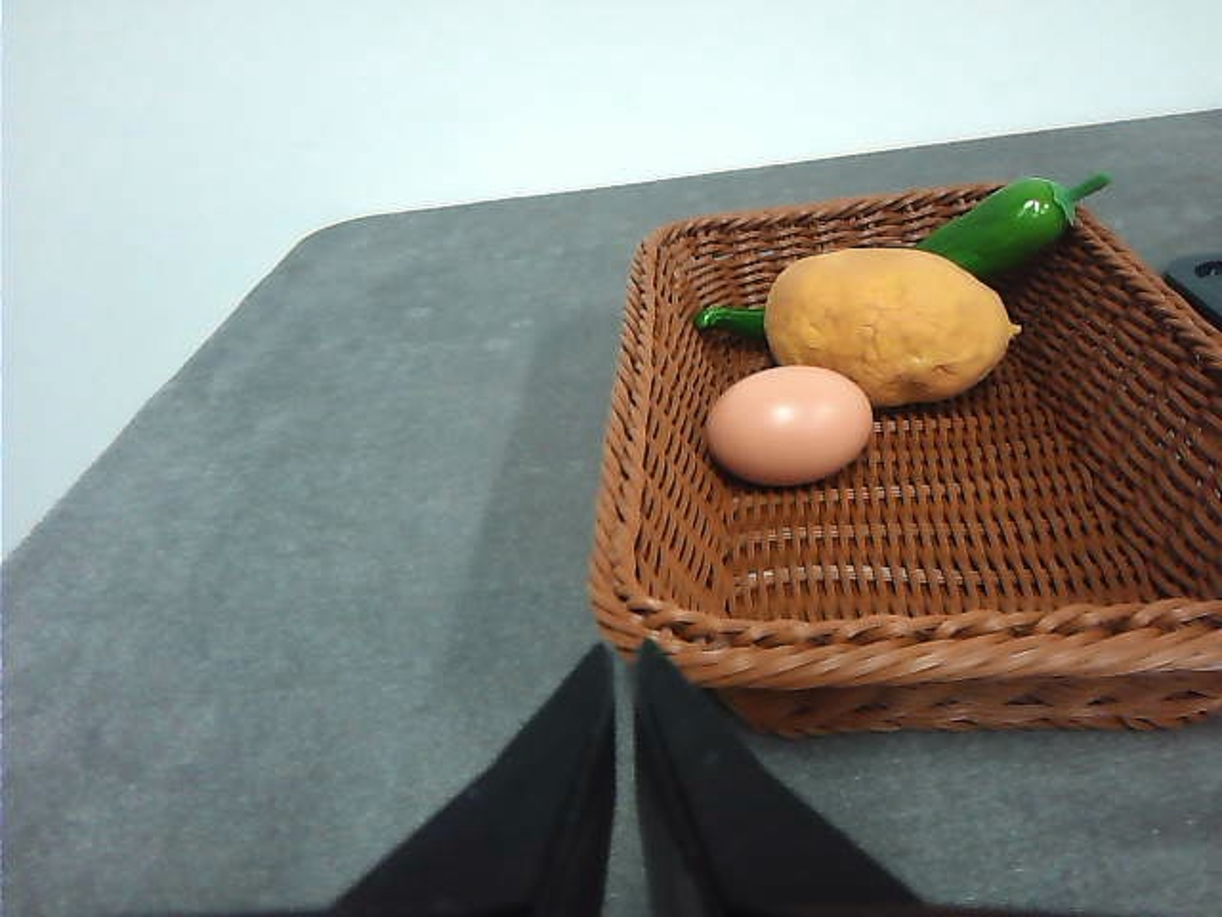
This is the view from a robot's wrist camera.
The pale pink-orange fruit at (791, 423) appears at a camera distance of 30.1 cm.
By my estimate, the green pepper at (1003, 226) is 36.2 cm from the camera.
For the pale pink-orange fruit at (791, 423), the width is 6.0 cm.
In this photo, of the wicker basket at (915, 642) and the orange round fruit at (886, 321), the more distant one is the orange round fruit.
